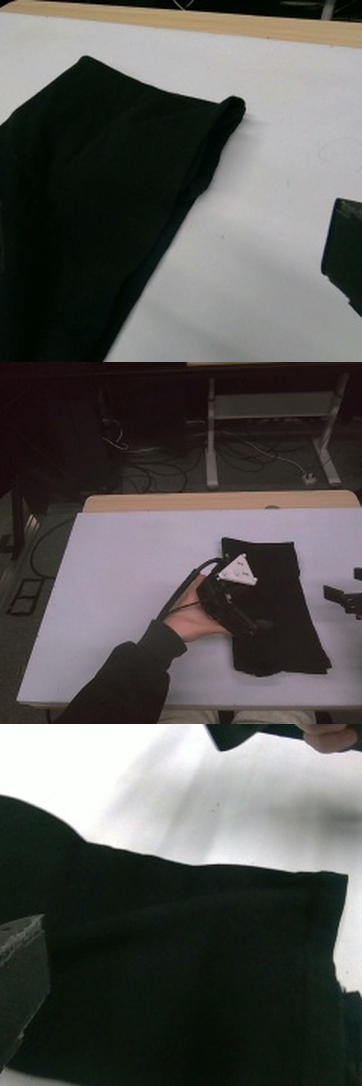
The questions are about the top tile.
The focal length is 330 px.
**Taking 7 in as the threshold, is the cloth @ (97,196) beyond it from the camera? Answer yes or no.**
yes

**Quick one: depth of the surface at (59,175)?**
9.7 in

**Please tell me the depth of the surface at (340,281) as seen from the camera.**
3.7 in

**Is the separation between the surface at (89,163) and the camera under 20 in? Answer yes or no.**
yes

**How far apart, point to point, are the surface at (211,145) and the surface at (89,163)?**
3.8 in

